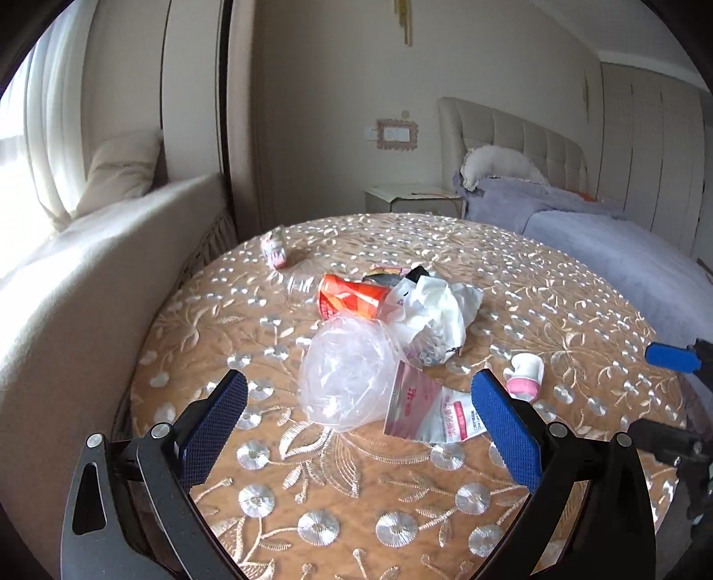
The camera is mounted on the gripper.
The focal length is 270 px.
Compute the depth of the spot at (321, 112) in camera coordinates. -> 124.0 cm
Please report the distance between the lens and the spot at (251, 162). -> 86.8 cm
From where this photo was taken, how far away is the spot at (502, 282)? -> 36.5 cm
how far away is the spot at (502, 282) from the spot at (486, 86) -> 190.9 cm
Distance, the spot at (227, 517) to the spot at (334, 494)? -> 7.3 cm
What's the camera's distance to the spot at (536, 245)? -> 51.4 cm
